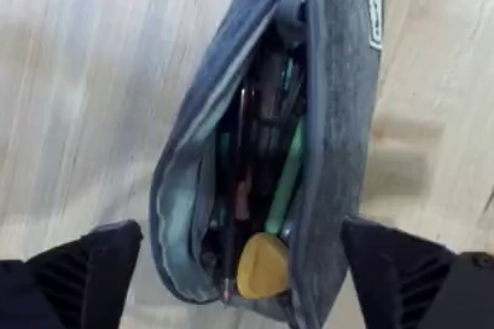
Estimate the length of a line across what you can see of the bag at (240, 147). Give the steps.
Physical span ≈ 10.2 cm
Opposite edges: (169, 134), (364, 170)
Span in pixels = √((364 − 169)² + (170 − 134)²) = 198 px
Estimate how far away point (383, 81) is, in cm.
28.0
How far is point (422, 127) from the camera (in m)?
0.282
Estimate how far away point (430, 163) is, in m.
0.286
